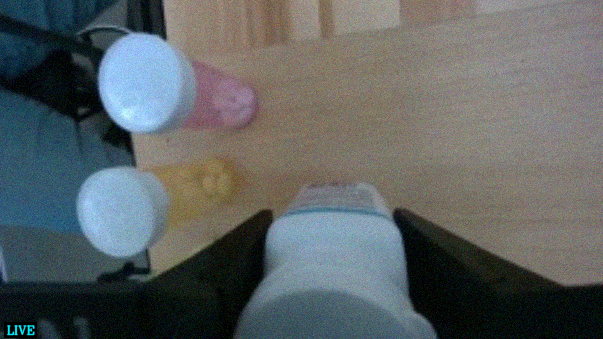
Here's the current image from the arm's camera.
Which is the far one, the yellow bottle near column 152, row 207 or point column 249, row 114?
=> Point column 249, row 114
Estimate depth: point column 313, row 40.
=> About 13.1 cm
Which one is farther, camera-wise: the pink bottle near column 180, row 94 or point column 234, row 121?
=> Point column 234, row 121
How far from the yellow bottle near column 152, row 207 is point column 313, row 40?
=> About 9.2 cm
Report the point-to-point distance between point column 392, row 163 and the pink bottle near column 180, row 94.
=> About 8.7 cm
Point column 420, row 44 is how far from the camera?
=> About 12.2 cm
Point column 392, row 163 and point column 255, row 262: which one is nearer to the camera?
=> Point column 255, row 262
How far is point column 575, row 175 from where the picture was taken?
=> About 11.6 cm
